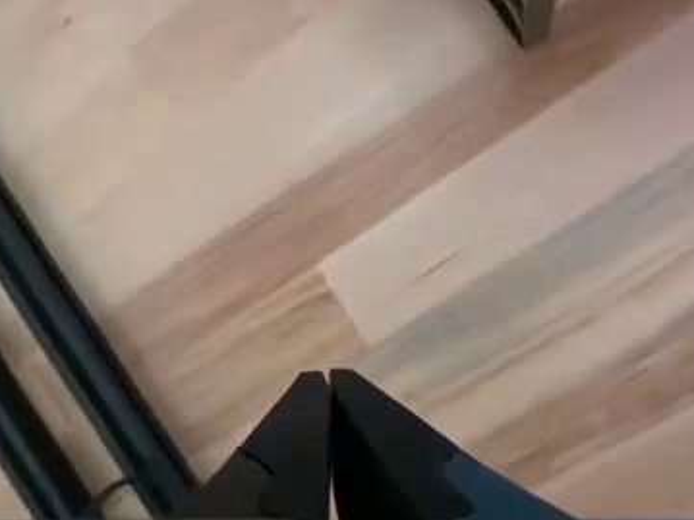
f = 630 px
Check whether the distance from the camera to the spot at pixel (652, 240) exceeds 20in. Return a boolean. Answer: False
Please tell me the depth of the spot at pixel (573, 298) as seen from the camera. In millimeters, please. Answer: 271
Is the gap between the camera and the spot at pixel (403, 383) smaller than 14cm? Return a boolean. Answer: False
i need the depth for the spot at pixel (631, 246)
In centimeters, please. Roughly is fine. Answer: 27
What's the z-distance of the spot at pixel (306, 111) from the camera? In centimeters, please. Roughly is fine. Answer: 28
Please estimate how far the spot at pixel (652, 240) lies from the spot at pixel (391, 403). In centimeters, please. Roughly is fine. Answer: 21
